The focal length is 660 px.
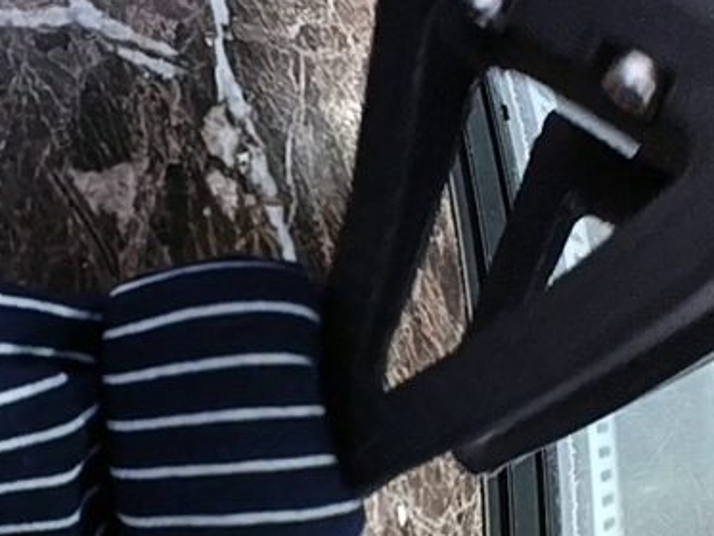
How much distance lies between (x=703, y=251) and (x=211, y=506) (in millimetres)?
61

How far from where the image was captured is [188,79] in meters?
0.141

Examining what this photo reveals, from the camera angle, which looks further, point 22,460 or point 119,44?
point 119,44

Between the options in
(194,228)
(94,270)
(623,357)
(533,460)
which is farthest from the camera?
(533,460)

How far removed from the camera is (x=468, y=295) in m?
0.213

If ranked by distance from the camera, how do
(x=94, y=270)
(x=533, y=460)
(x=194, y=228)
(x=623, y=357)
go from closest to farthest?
(x=623, y=357)
(x=94, y=270)
(x=194, y=228)
(x=533, y=460)

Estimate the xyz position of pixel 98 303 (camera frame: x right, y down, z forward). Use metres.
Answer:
(-0.041, 0.006, 0.099)

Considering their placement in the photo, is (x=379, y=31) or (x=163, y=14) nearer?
(x=379, y=31)

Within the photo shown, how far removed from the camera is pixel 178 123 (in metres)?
0.135

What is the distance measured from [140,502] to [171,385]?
16 millimetres

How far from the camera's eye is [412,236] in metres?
0.087

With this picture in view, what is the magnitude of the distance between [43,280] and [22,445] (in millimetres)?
30

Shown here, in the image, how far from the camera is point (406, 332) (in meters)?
0.181

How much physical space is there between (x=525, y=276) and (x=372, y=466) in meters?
0.062

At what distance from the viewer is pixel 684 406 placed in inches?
16.59

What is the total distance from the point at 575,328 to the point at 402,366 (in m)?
0.111

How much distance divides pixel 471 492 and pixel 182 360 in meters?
0.135

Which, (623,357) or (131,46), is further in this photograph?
(131,46)

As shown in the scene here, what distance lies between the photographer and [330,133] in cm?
17.7

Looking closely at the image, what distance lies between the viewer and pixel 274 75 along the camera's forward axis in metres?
0.165

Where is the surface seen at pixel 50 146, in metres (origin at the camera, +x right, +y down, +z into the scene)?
(-0.056, -0.023, 0.110)

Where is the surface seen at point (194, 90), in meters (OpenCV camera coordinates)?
(-0.036, -0.040, 0.141)

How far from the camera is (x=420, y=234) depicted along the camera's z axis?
0.088 m
